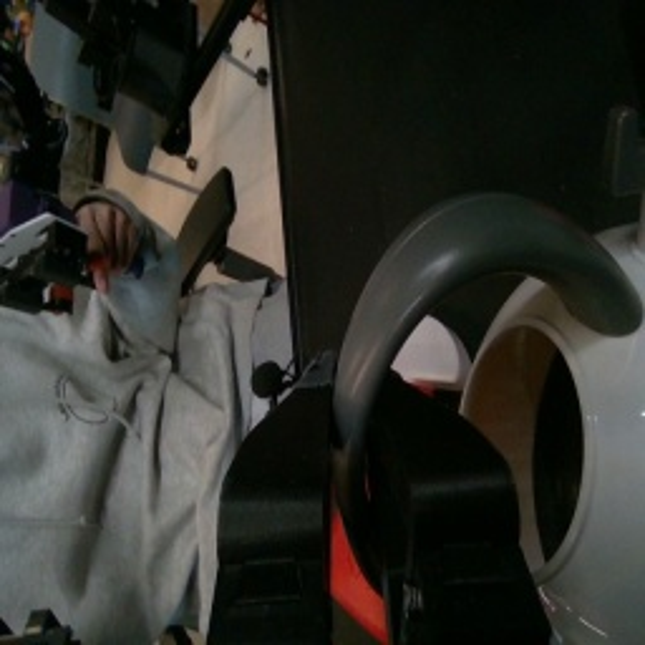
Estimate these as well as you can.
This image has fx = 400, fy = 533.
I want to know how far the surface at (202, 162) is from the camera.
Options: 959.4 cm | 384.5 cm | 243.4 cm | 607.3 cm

243.4 cm

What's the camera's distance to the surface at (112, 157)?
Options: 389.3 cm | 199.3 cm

389.3 cm

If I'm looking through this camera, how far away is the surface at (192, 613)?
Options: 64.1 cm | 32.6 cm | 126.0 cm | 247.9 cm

64.1 cm

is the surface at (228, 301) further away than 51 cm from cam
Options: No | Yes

Yes

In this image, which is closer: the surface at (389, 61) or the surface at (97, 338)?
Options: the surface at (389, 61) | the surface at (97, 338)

the surface at (389, 61)

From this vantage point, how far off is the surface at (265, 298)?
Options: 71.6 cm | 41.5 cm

71.6 cm

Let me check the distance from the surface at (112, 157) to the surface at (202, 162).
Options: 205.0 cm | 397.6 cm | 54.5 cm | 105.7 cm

205.0 cm

